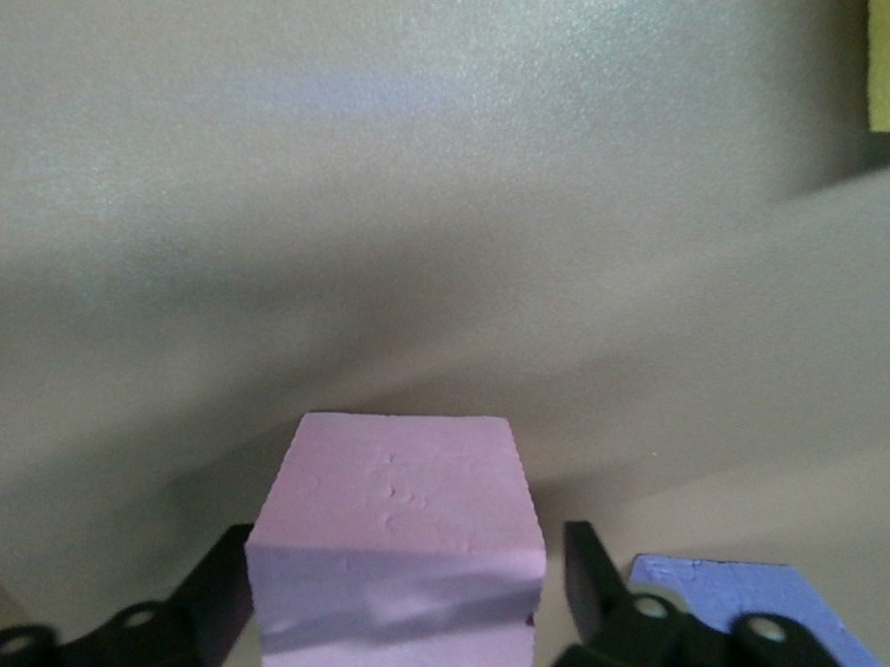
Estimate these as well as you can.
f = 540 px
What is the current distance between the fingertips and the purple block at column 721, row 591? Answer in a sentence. The separation between the fingertips and the purple block at column 721, row 591 measures 4.1 inches.
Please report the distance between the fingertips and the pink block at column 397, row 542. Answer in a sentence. The distance separating the pink block at column 397, row 542 from the fingertips is 2.1 inches.
